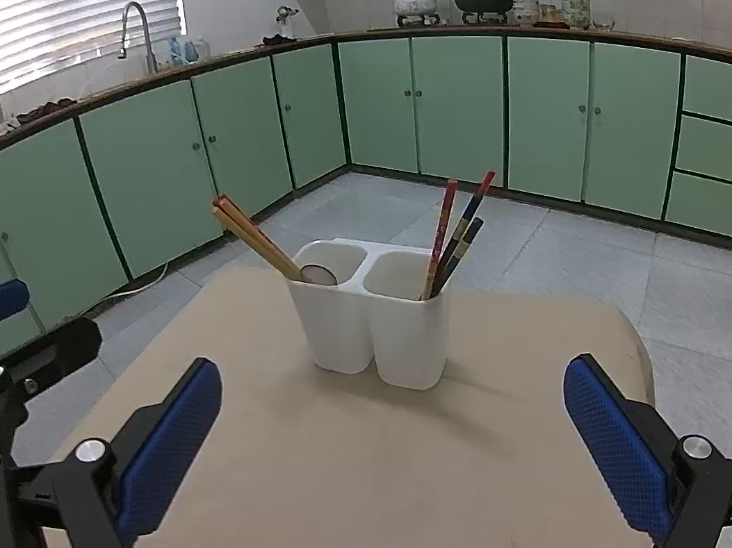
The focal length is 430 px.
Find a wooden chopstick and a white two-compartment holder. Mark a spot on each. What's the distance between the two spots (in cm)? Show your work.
Wooden chopstick: pixel (459, 254), depth ≈ 28.6 cm
White two-compartment holder: pixel (375, 314), depth ≈ 35.5 cm
Gap across the image ≈ 8.0 cm
Depth gap = 35.5 - 28.6 = 6.9 cm
Straight-line distance = √(gap across the image² + depth gap²) = √(8.0² + 6.9²) = 10.6 cm
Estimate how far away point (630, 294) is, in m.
1.206
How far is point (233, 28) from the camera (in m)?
2.050
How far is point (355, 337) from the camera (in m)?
0.387
